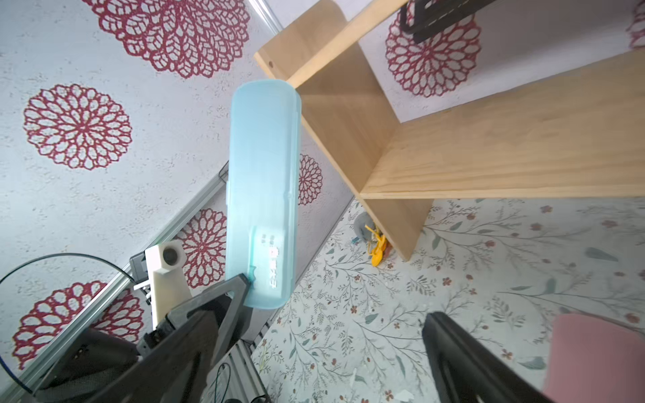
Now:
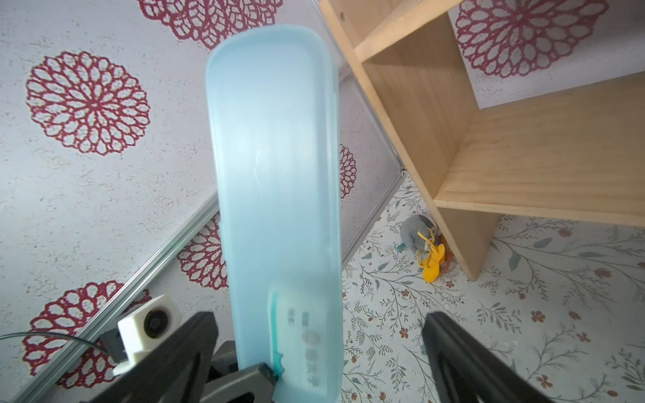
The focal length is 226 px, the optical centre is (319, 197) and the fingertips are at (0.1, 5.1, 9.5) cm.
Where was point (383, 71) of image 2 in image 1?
[307, 100]
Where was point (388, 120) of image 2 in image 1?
[315, 135]
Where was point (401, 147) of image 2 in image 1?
[328, 154]
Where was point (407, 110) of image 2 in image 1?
[330, 127]
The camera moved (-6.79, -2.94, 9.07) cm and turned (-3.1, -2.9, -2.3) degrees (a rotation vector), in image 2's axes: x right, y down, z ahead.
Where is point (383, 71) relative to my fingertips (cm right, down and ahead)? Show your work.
Same point in image 1: (307, 100)
Lens distortion: small
Without the rotation = (307, 100) rotated by (3.1, 2.9, 2.3) degrees = (323, 85)
Disparity in x = 323 - 383 = -60 px
Pixels from centre = 323 - 319 = 4 px
Depth = (focal length * move right - pixels from centre * move ahead) / disparity = (226 * (-6.79) - 4 * 9.07) / (-60) = (-1534.54 - 36.28) / (-60) = -1570.82 / (-60) = 26.2 cm
Right of the camera ≈ 7.4 cm
Down from the camera ≈ -13.6 cm
Offset = (right, down, depth) - fingertips = (7.4, -13.6, 26.2) - (0.1, 5.1, 9.5) = (7.3, -18.7, 16.7) cm
Between the fingers? no
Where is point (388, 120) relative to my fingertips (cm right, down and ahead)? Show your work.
Same point in image 1: (315, 135)
Lens distortion: small
Without the rotation = (315, 135) rotated by (3.1, 2.9, 2.3) degrees = (329, 122)
Disparity in x = 329 - 388 = -59 px
Pixels from centre = 329 - 319 = 10 px
Depth = (focal length * move right - pixels from centre * move ahead) / disparity = (226 * (-6.79) - 10 * 9.07) / (-59) = (-1534.54 - 90.7) / (-59) = -1625.24 / (-59) = 27.5 cm
Right of the camera ≈ 8.4 cm
Down from the camera ≈ -8.7 cm
Offset = (right, down, depth) - fingertips = (8.4, -8.7, 27.5) - (0.1, 5.1, 9.5) = (8.3, -13.8, 18.0) cm
Between the fingers? no
